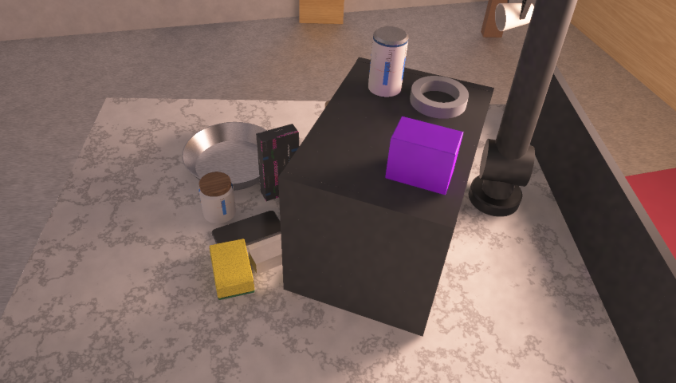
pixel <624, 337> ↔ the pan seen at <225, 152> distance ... 99.5 cm.
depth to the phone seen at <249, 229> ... 119.9 cm.
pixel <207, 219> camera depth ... 121.1 cm.
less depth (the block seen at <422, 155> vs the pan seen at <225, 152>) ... The block.
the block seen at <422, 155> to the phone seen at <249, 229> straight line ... 51.6 cm.
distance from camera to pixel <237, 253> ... 110.7 cm.
